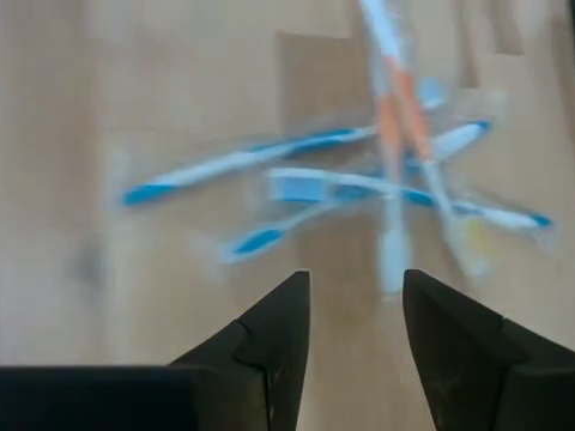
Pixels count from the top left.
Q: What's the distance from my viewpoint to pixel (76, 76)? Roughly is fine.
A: I'd say 19 cm.
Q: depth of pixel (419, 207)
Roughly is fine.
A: 22 cm from the camera.
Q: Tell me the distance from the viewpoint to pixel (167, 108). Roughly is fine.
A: I'd say 20 cm.
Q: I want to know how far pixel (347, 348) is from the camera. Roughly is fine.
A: About 20 cm from the camera.
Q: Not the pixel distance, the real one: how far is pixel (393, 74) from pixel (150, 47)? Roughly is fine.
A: Estimated: 13 cm.
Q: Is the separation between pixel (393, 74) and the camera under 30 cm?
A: yes
